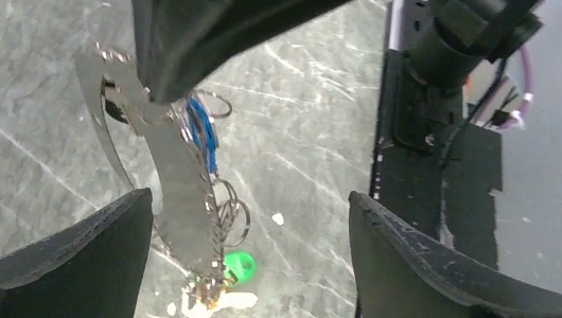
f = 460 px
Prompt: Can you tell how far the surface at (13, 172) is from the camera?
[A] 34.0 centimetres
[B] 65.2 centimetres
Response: [A]

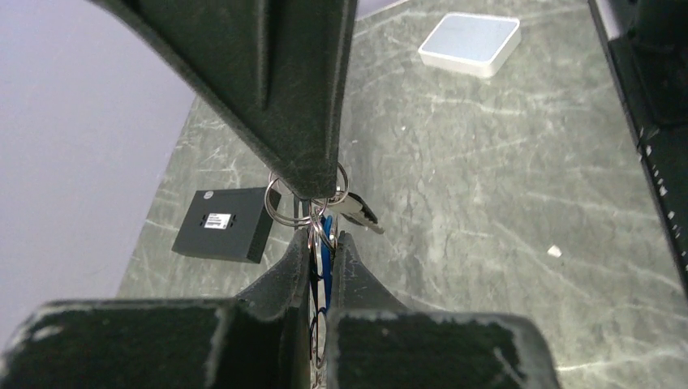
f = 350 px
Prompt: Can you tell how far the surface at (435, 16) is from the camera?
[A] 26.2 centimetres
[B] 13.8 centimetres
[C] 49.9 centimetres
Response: [C]

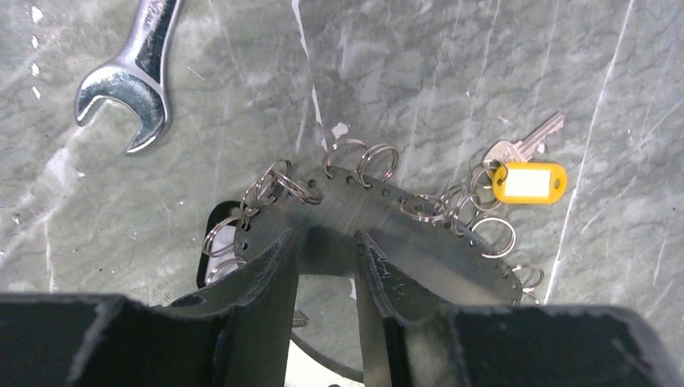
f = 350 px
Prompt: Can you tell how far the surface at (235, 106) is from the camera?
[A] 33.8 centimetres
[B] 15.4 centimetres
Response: [B]

